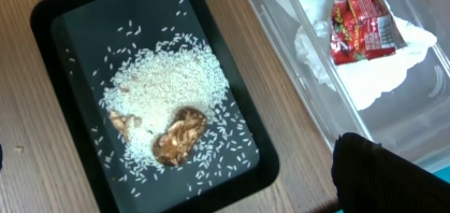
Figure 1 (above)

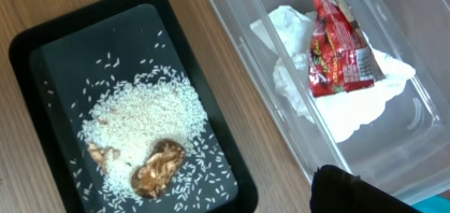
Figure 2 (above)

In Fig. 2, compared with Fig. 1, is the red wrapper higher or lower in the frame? lower
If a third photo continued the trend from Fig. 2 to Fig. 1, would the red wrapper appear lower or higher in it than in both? higher
